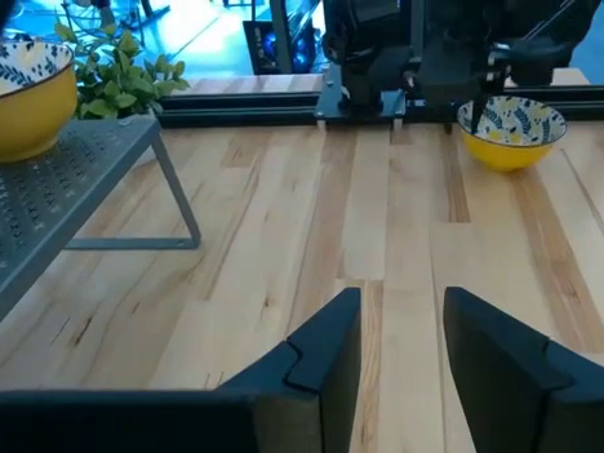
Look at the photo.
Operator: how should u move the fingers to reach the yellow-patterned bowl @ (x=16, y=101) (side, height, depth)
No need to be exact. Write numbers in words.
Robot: two hundred twenty-nine millimetres to the left, then forty-seven millimetres up, then one hundred seventy-four millimetres forward
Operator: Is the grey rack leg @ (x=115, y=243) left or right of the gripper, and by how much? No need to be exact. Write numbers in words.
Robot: two hundred seventy-three millimetres to the left
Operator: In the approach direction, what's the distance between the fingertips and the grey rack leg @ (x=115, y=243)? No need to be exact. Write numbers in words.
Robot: three hundred six millimetres
